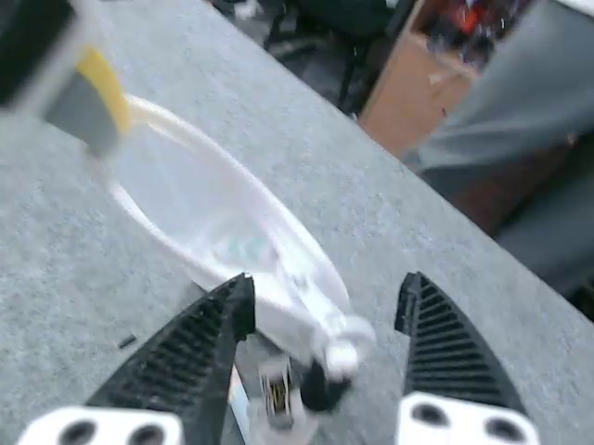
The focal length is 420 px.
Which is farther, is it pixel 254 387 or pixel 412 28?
pixel 412 28

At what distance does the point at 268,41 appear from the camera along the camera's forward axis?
76.65 inches

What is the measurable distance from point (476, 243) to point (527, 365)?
13.6cm

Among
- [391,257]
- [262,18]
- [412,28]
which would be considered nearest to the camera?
[391,257]

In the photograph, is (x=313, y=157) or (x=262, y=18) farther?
(x=262, y=18)

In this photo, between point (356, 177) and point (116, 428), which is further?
point (356, 177)

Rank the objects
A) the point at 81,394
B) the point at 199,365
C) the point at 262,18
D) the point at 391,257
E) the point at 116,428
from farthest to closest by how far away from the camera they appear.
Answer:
1. the point at 262,18
2. the point at 391,257
3. the point at 81,394
4. the point at 199,365
5. the point at 116,428

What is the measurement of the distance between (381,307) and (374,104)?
1071mm

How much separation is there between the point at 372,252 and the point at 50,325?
0.28 meters

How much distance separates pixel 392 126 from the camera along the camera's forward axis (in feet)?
4.34

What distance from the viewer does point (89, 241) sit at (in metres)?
0.34

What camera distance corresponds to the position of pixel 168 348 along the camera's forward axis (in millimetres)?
96

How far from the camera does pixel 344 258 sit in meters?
0.40

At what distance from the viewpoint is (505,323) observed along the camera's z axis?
1.347 feet

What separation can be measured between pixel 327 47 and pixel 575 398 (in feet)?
6.56

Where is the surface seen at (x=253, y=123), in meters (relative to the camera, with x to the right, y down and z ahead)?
(-0.044, -0.112, 0.489)

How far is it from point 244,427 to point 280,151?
0.938 ft

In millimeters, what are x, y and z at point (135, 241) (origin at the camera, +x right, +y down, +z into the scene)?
(-130, 18, 351)

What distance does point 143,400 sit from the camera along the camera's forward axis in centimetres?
8.1

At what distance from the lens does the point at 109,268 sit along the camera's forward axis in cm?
33.1

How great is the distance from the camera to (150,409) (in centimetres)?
7.9

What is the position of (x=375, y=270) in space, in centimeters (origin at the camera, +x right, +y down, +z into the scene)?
(8.1, 4.9, 40.6)

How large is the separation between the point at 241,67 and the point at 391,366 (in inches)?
16.02
